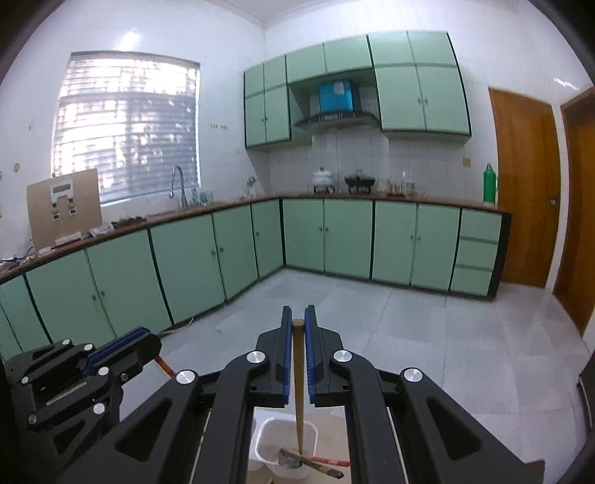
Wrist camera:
(1) Which is further into the scene, the green cabinets near (335, 238) or the holder near (286, 447)?
Solution: the green cabinets
(2) how long is the thing, the green cabinets near (335, 238)
Solution: 69.4 cm
